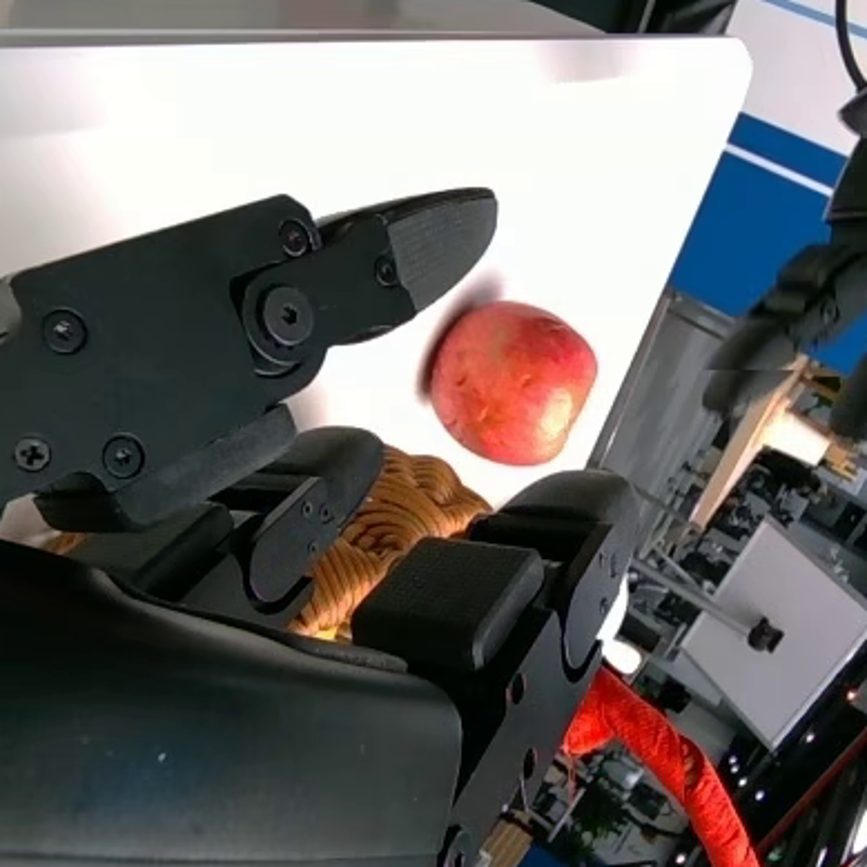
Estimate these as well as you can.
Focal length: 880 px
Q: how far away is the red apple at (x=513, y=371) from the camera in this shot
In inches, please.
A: 15.0 in
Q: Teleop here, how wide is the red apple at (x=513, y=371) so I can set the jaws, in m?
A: 0.069 m
